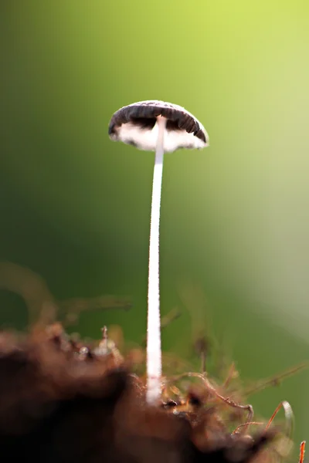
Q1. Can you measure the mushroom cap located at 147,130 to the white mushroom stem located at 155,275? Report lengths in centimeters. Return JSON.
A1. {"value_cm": 4.1}

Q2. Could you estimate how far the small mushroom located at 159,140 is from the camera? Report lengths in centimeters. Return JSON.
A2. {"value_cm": 11.5}

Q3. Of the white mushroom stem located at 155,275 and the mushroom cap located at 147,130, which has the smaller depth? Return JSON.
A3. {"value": "white mushroom stem"}

